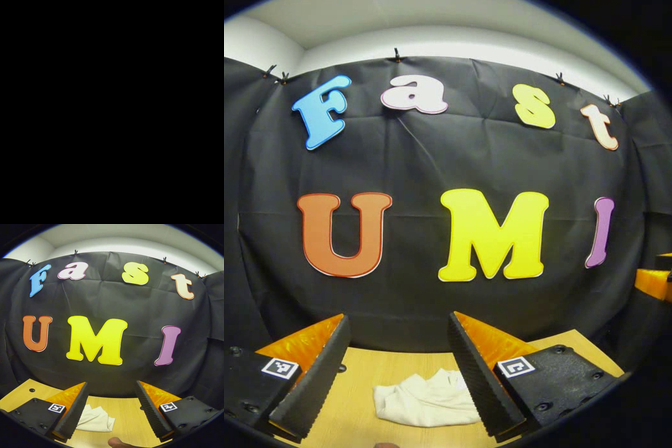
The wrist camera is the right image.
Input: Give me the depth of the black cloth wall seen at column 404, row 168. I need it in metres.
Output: 0.468 metres
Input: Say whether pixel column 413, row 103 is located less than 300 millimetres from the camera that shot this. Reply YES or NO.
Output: NO
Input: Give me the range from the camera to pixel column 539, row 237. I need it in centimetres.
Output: 49.1 centimetres
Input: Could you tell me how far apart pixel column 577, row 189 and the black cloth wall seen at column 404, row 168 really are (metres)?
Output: 0.497 metres
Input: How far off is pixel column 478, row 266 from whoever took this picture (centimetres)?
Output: 47.5 centimetres
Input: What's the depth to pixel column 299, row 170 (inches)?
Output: 17.1 inches
